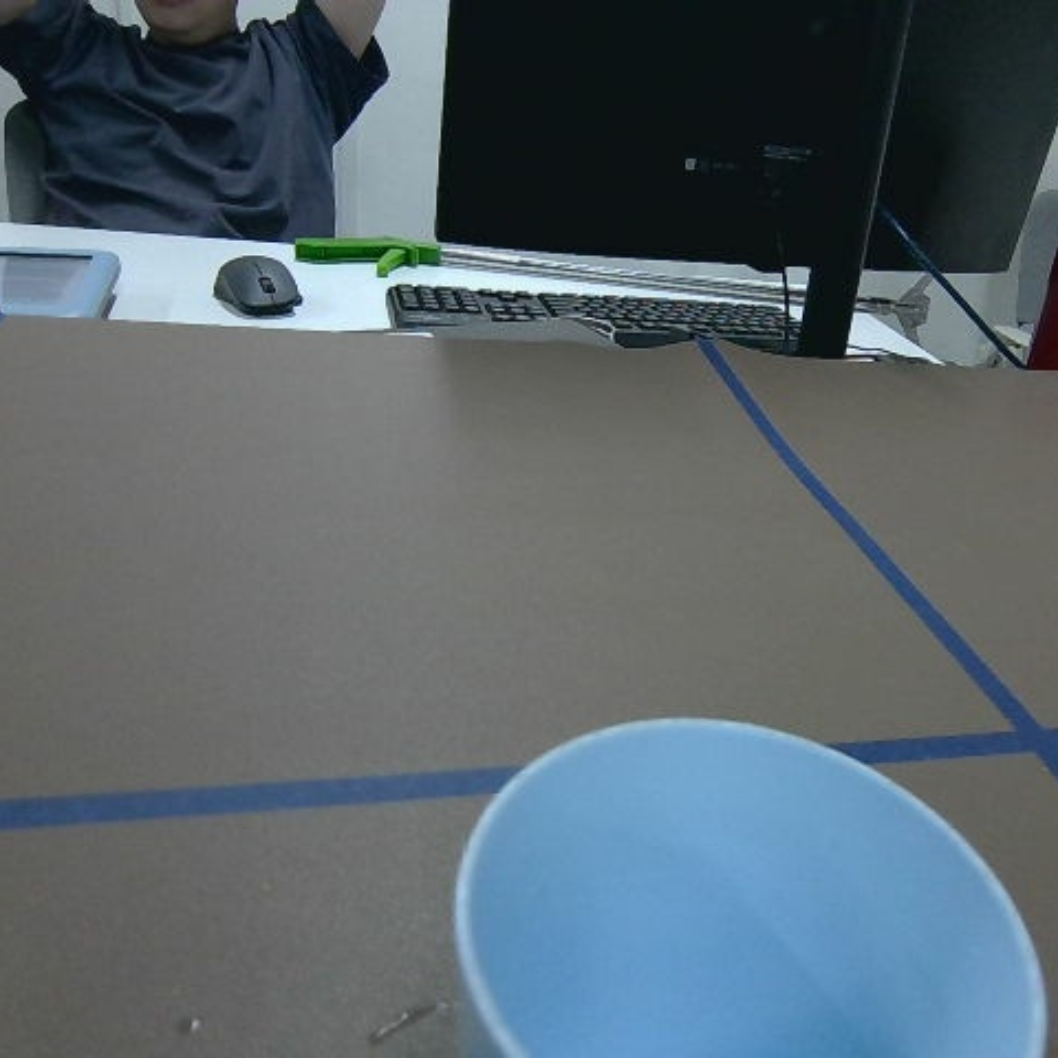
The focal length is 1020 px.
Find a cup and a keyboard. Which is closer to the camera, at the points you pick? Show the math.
Cup: at (686, 887), depth ≈ 17.5 cm
Keyboard: at (631, 320), depth ≈ 102.1 cm
Compare the depths: 17.5 < 102.1
Closer: cup
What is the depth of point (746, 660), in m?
0.34
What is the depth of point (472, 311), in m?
0.97
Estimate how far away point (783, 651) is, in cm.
35.0
